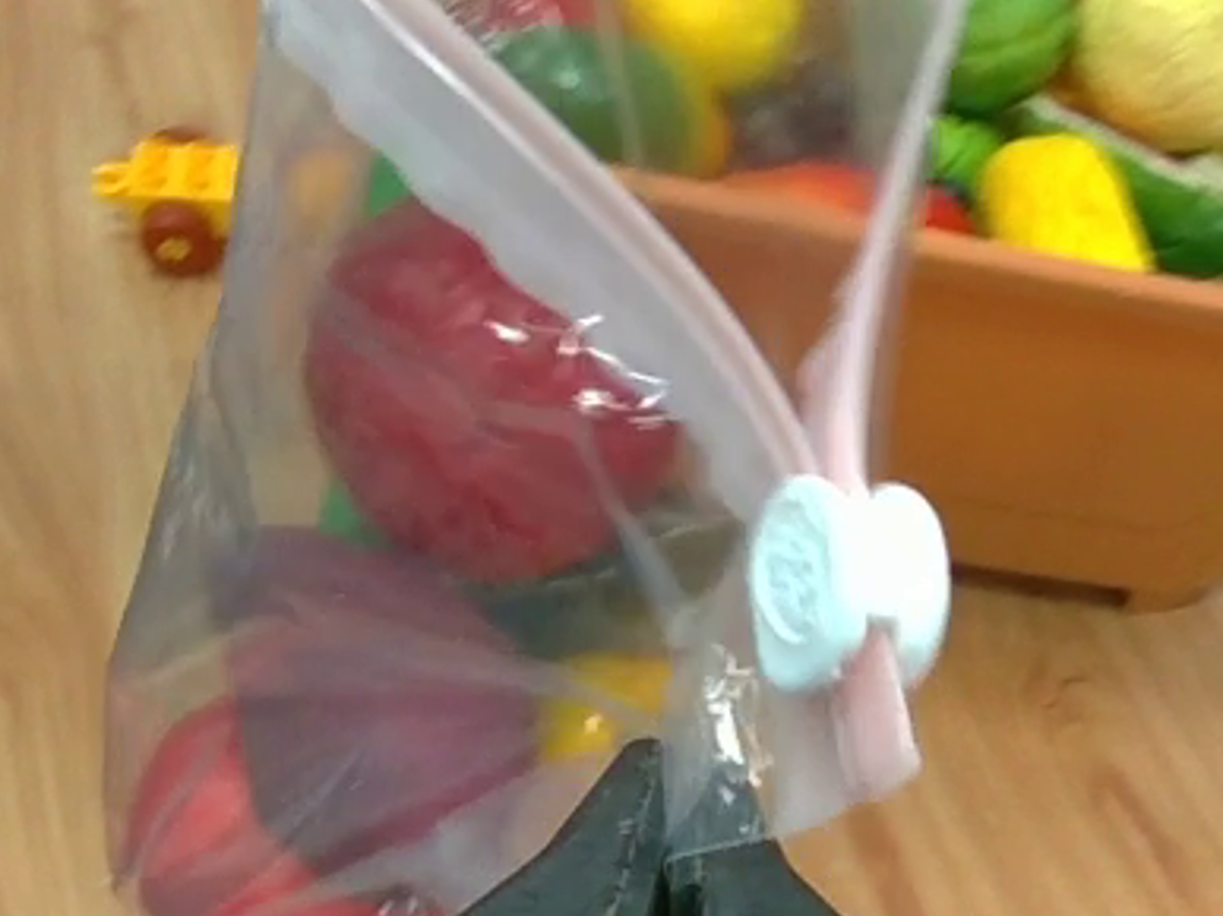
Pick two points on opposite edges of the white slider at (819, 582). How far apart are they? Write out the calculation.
Real size ≈ 1.6 cm
Edge pixels: (750, 588), (949, 571)
Size in pixels = √((949 − 750)² + (588 − 571)²) = 200 px
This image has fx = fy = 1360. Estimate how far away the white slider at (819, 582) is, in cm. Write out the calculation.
Depth = focal length × real size / size in pixels = 1360 × 1.6 / 200 = 10.9 cm
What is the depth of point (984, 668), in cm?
49.6
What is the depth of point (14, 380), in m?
0.48
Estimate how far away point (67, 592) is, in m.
0.44
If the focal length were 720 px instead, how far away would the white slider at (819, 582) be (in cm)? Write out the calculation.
Depth = focal length × real size / size in pixels = 720 × 1.6 / 200 = 5.8 cm
